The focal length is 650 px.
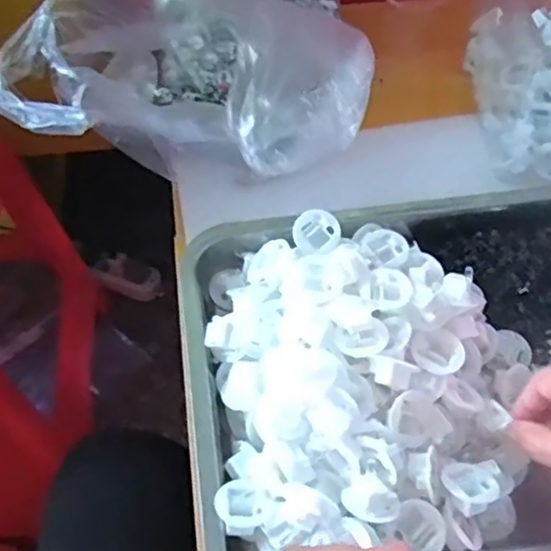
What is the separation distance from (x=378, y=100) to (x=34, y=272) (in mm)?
690

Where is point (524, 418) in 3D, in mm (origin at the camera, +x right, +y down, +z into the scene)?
(160, 92, 419)

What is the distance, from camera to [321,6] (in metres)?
0.628

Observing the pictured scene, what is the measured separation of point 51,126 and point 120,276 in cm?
70.2

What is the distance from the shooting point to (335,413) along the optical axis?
0.397 metres

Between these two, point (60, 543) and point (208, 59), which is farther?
point (208, 59)

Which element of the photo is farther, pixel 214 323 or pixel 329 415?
pixel 214 323

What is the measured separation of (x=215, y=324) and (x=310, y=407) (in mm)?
95

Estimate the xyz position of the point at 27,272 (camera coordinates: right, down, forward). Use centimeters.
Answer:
(-41.8, -0.6, 109.6)

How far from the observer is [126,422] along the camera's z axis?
110.8 cm

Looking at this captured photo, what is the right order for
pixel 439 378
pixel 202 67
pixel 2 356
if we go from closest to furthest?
pixel 439 378
pixel 202 67
pixel 2 356

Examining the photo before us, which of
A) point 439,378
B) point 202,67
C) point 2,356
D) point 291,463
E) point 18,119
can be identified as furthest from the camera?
point 2,356

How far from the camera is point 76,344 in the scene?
3.139ft

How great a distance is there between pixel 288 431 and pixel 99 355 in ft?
2.574

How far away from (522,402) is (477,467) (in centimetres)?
5.1

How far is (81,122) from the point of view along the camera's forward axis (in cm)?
47.3

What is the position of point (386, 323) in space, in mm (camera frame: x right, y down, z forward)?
(76, 33, 444)

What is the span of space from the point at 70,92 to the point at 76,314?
560mm

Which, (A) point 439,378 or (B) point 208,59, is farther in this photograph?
(B) point 208,59

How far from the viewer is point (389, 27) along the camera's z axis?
2.199ft

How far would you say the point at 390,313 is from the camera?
1.468 ft

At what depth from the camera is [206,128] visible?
549 mm

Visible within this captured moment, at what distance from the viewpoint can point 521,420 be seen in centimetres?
42.0
